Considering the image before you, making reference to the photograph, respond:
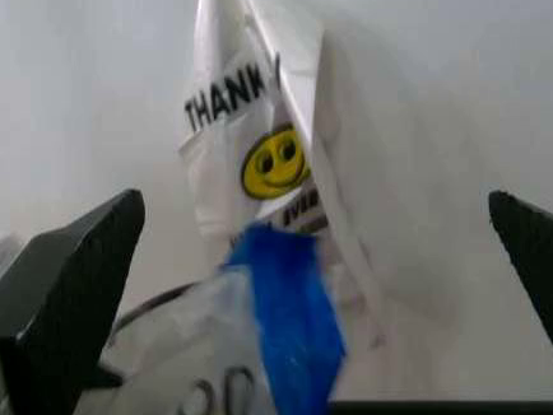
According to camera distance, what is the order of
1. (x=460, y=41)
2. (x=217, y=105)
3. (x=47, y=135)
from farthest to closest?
(x=47, y=135)
(x=217, y=105)
(x=460, y=41)

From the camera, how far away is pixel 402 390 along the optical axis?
57.5cm

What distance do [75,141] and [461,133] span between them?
60.2 cm

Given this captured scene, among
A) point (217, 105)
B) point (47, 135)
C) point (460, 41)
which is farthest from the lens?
point (47, 135)

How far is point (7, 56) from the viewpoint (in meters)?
0.71

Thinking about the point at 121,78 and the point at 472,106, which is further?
the point at 121,78

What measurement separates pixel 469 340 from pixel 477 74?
244mm

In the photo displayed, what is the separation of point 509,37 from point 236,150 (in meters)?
0.31

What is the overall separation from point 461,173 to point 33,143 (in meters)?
0.72

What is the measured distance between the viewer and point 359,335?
57.4 cm

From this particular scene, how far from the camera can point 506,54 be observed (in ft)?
1.31

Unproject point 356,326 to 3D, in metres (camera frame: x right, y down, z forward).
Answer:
(0.108, 0.122, 0.571)

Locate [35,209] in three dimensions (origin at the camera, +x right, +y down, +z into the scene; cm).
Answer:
(-48.5, 0.3, 81.9)

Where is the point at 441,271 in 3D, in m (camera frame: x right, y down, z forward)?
(0.196, 0.057, 0.496)

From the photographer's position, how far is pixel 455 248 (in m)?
0.48

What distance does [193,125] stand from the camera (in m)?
0.54

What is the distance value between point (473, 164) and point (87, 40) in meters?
0.55

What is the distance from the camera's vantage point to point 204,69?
50.4 cm

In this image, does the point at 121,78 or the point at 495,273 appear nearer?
the point at 495,273

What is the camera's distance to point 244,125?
50.9cm

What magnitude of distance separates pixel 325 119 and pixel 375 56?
7.9 cm

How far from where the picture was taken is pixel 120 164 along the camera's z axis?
2.194 feet
